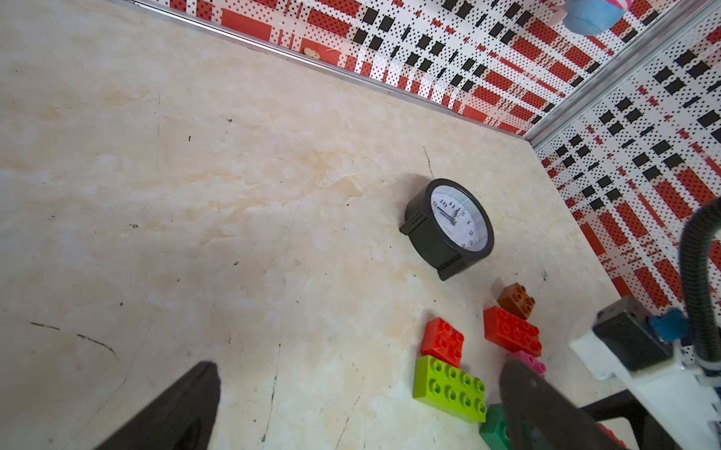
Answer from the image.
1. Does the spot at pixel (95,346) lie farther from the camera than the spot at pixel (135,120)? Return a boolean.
False
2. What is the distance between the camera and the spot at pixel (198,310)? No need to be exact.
219 millimeters.
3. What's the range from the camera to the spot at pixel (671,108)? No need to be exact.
539 millimeters.
